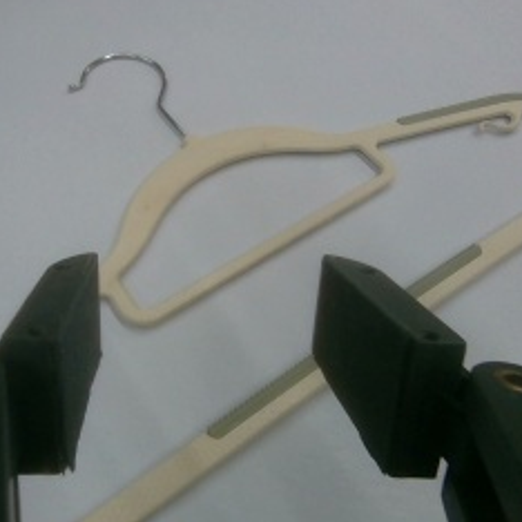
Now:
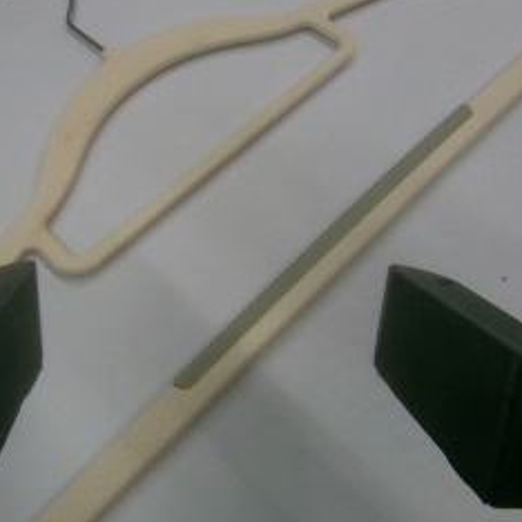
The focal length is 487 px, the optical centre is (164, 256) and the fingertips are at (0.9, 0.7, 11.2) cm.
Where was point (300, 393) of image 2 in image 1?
[307, 460]
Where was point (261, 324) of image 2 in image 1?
[284, 396]
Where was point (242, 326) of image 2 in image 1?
[269, 395]
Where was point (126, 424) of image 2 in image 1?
[161, 459]
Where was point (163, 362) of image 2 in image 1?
[200, 413]
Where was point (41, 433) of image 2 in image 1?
[93, 452]
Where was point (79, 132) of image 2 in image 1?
[156, 204]
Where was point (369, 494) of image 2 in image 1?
out of view
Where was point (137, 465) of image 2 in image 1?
[167, 493]
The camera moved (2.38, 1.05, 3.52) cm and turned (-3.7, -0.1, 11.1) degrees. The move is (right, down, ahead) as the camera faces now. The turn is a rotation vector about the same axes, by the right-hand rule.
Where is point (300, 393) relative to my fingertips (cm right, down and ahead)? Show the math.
Same point in image 1: (307, 460)
Lens distortion: small
Corrected for the turn = (307, 460) rotated by (3.7, 0.1, -11.1) degrees = (338, 394)
Disparity in x = 338 − 300 = 38 px
Pixels from centre = 338 − 164 = 174 px
Depth = (focal length × move right − pixels from centre × move ahead) / disparity = (487 × 2.38 − 174 × 3.52) / 38 = (1159.06 − 612.48) / 38 = 546.58 / 38 = 14.4 cm
Right of the camera = (x − centre x) × depth / focal length = (300 − 164) × 14.4 / 487 = 4.0 cm
Down from the camera = (y − centre y) × depth / focal length = (393 − 256) × 14.4 / 487 = 4.1 cm
Offset = (right, down, depth) − fingertips = (4.0, 4.1, 14.4) − (0.9, 0.7, 11.2) = (3.1, 3.4, 3.2) cm
Between the fingers? no
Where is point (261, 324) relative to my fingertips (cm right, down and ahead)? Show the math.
Same point in image 1: (284, 396)
Lens distortion: small
Corrected for the turn = (284, 396) rotated by (3.7, 0.1, -11.1) degrees = (304, 338)
Disparity in x = 304 − 261 = 43 px
Pixels from centre = 304 − 164 = 140 px
Depth = (focal length × move right − pixels from centre × move ahead) / disparity = (487 × 2.38 − 140 × 3.52) / 43 = (1159.06 − 492.8) / 43 = 666.26 / 43 = 15.5 cm
Right of the camera = (x − centre x) × depth / focal length = (261 − 164) × 15.5 / 487 = 3.1 cm
Down from the camera = (y − centre y) × depth / focal length = (324 − 256) × 15.5 / 487 = 2.2 cm
Offset = (right, down, depth) − fingertips = (3.1, 2.2, 15.5) − (0.9, 0.7, 11.2) = (2.2, 1.5, 4.3) cm
Between the fingers? no
